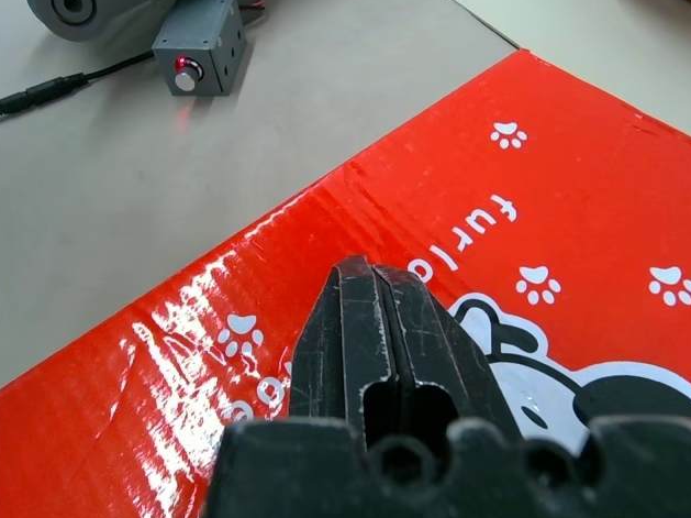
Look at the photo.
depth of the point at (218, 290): 13 centimetres
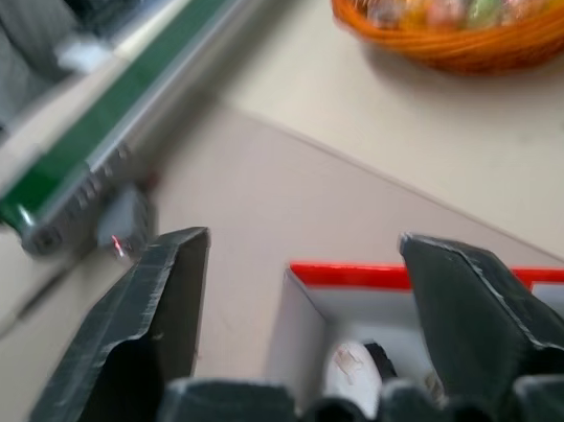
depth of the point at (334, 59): 46 centimetres
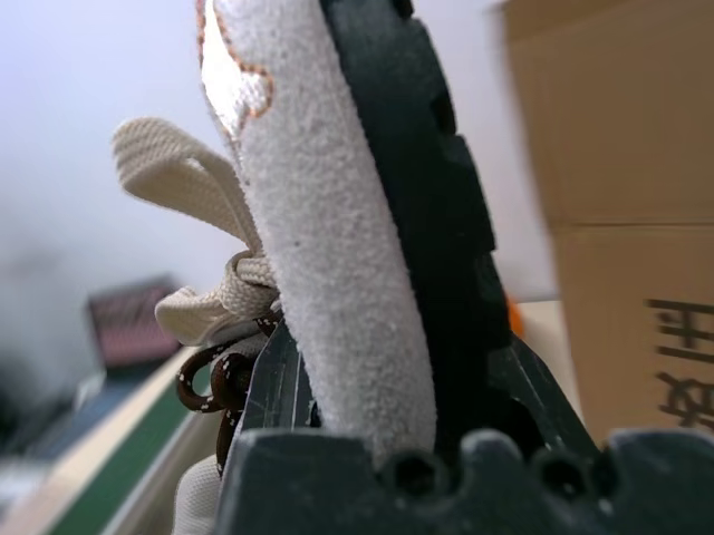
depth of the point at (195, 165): 10 centimetres
